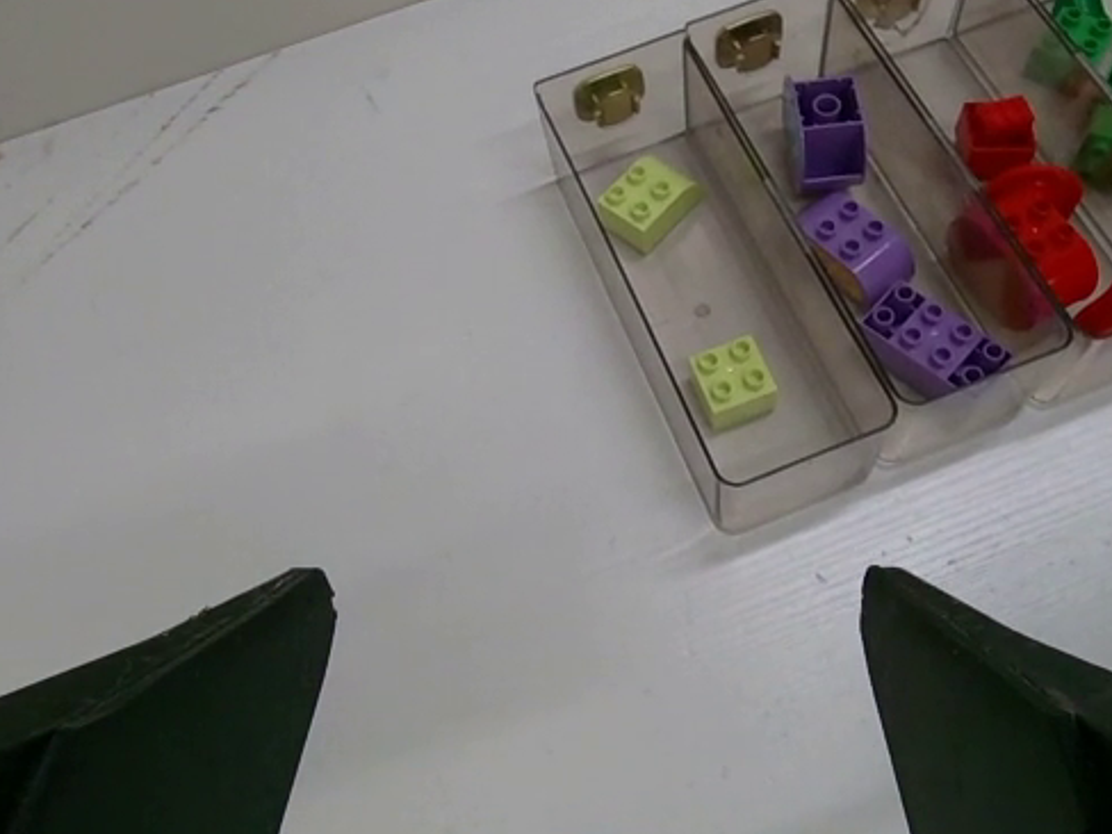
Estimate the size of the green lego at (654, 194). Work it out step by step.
Physical span ≈ 4.5 cm
Endpoints: (615, 234), (678, 171)
Span in pixels = √((678 - 615)² + (234 - 171)²) = 89 px
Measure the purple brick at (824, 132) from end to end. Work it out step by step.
Physical span ≈ 5.6 cm
Endpoints: (824, 78), (824, 190)
Span in pixels = 190 - 78 = 112 px
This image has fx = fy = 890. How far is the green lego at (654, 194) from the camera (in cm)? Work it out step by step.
Depth = focal length · physical span / span in pixels = 890 · 4.5 / 89 = 45.0 cm
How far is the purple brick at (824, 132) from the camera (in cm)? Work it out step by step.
Depth = focal length · physical span / span in pixels = 890 · 5.6 / 112 = 44.5 cm
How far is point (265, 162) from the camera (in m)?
0.506
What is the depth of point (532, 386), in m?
0.438
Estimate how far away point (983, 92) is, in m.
0.478
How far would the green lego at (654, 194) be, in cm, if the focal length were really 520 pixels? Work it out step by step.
Depth = focal length · physical span / span in pixels = 520 · 4.5 / 89 = 26.3 cm
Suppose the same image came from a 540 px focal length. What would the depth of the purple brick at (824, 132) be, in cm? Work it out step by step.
Depth = focal length · physical span / span in pixels = 540 · 5.6 / 112 = 27.0 cm
